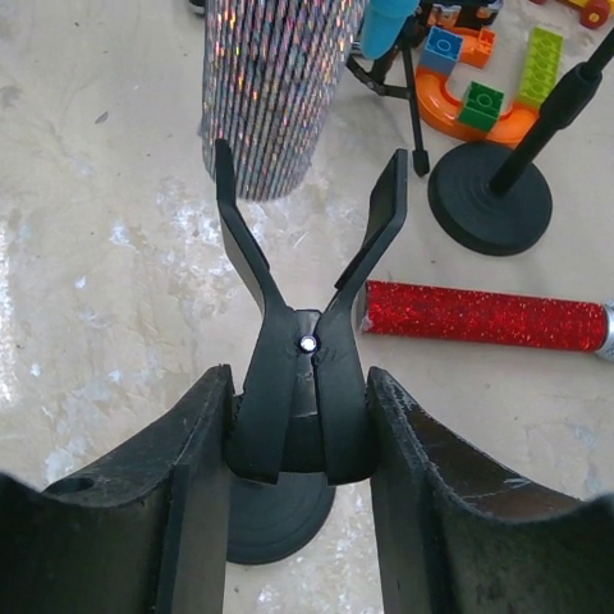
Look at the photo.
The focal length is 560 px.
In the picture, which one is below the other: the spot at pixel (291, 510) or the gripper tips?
the spot at pixel (291, 510)
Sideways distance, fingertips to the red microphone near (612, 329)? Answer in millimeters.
right by 228 mm
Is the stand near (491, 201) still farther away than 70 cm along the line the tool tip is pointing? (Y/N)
N
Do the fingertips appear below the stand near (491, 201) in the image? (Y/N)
Y
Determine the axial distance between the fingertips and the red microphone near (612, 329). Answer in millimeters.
about 191 mm
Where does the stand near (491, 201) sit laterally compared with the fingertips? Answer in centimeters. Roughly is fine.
right by 16 cm
